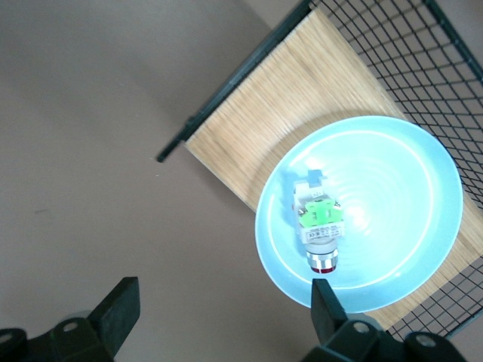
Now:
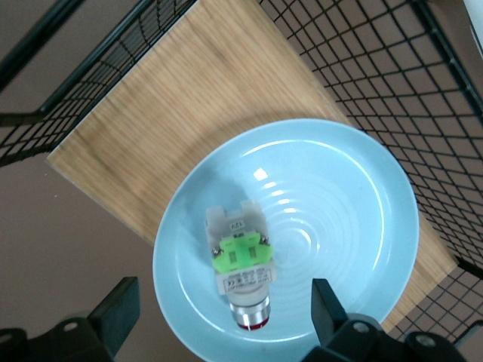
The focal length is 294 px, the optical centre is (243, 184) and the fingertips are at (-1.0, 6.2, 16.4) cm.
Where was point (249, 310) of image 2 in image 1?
[322, 257]
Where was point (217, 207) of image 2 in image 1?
[302, 180]
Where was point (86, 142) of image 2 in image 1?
[212, 133]
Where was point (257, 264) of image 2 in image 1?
[331, 222]
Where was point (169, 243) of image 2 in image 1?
[266, 208]
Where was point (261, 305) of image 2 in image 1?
[331, 254]
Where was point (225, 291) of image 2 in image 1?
[306, 241]
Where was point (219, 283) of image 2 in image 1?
[303, 235]
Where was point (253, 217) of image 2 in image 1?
[329, 188]
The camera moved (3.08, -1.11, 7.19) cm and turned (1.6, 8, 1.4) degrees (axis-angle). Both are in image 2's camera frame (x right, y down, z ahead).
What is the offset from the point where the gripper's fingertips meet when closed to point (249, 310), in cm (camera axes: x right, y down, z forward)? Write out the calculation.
Same point in image 1: (322, 257)
Lens distortion: small
Corrected for the turn = (322, 257) rotated by (-1.6, -8, -1.4) degrees = (282, 262)
Disparity in y = 262 - 310 = -48 px
Pixels from centre = 262 - 184 = 78 px
Depth = (focal length * move down - pixels from centre * move ahead) / disparity = (294 * (-1.11) - 78 * 7.19) / (-48) = (-326.34 - 560.82) / (-48) = -887.16 / (-48) = 18.5 cm
Right of the camera = (x - centre x) * depth / focal length = (249 - 243) * 18.5 / 294 = 0.4 cm
Down from the camera = (y - centre y) * depth / focal length = (310 - 184) * 18.5 / 294 = 7.9 cm
Offset = (right, down, depth) - fingertips = (0.4, 7.9, 18.5) - (-1.0, 6.2, 16.4) = (1.4, 1.7, 2.1) cm
Would the fingertips close on that exact spot? no
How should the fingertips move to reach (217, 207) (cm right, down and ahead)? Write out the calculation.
Same point in image 1: (302, 180)
Lens distortion: small
Corrected for the turn = (302, 180) rotated by (-1.6, -8, -1.4) degrees = (260, 187)
Disparity in x = 260 - 217 = 43 px
Pixels from centre = 260 - 243 = 17 px
Depth = (focal length * move right - pixels from centre * move ahead) / disparity = (294 * 3.08 - 17 * 7.19) / 43 = (905.52 - 122.23) / 43 = 783.29 / 43 = 18.2 cm
Right of the camera = (x - centre x) * depth / focal length = (217 - 243) * 18.2 / 294 = -1.6 cm
Down from the camera = (y - centre y) * depth / focal length = (207 - 184) * 18.2 / 294 = 1.4 cm
Offset = (right, down, depth) - fingertips = (-1.6, 1.4, 18.2) - (-1.0, 6.2, 16.4) = (-0.6, -4.8, 1.8) cm
Would the fingertips close on that exact spot? no
